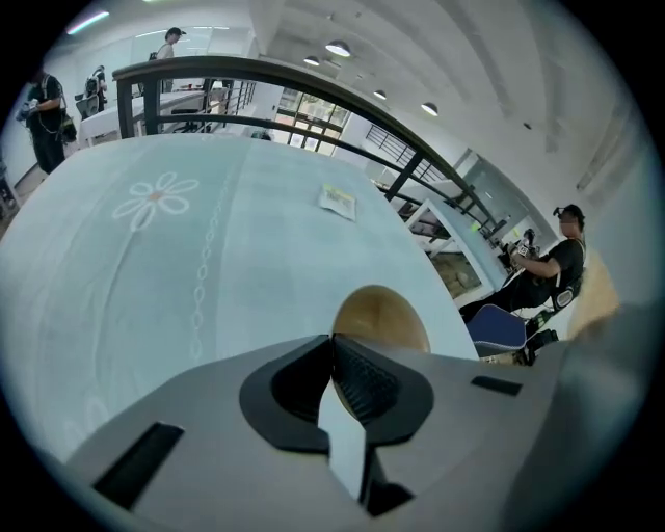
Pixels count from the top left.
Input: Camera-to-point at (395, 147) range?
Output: 4.85 m
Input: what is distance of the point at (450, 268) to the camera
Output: 2.22 m
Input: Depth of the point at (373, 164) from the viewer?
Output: 5.63 m
